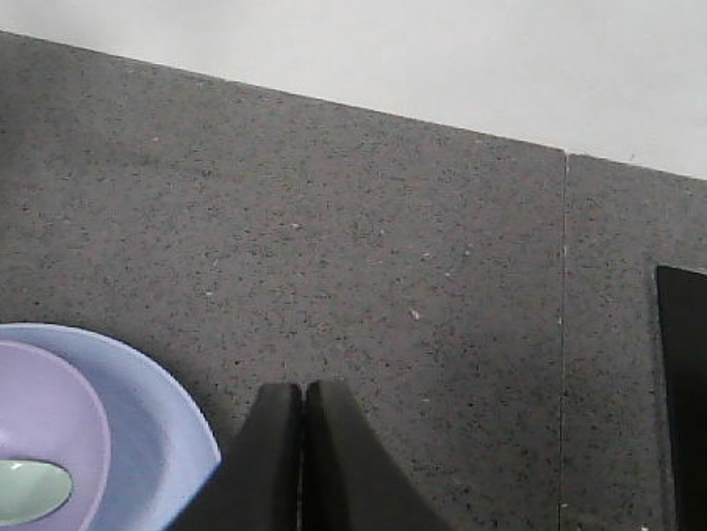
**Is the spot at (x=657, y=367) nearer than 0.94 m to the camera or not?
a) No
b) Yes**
b

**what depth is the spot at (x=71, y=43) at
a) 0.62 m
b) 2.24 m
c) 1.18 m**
a

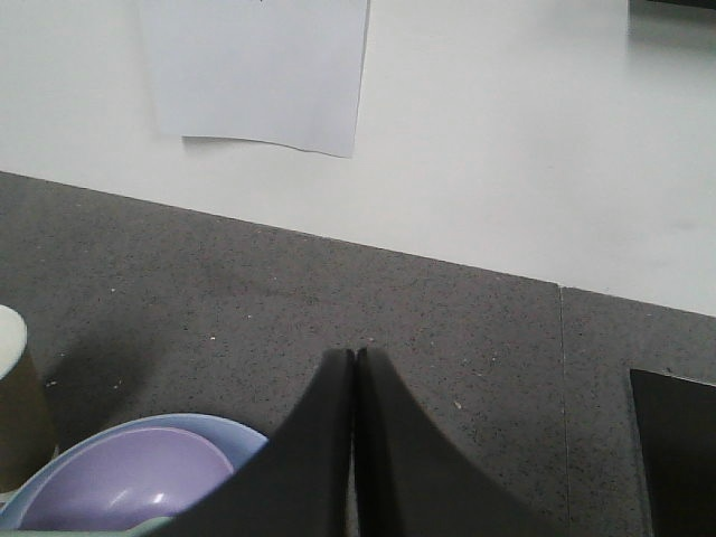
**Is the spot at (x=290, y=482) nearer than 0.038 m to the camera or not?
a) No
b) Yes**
a

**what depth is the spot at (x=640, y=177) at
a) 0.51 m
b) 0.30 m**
a

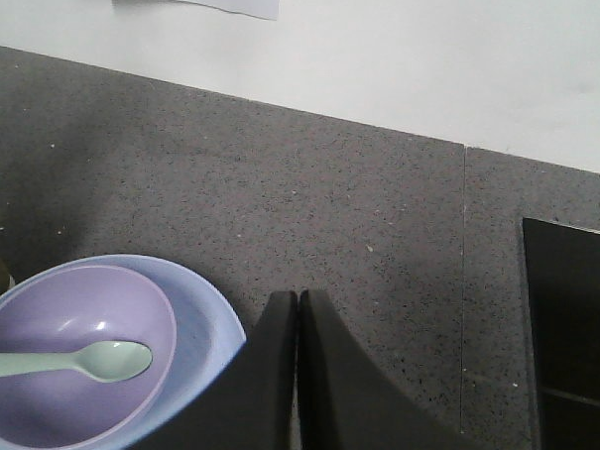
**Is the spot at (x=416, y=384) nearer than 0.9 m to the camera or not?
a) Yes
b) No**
a

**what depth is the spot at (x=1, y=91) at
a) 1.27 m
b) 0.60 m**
b

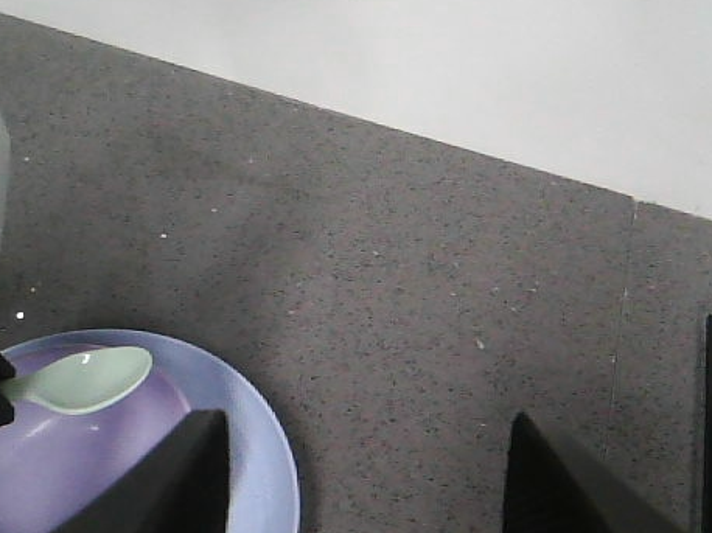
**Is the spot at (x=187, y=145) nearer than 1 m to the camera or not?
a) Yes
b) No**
a

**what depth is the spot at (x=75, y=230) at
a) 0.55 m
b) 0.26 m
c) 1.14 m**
a

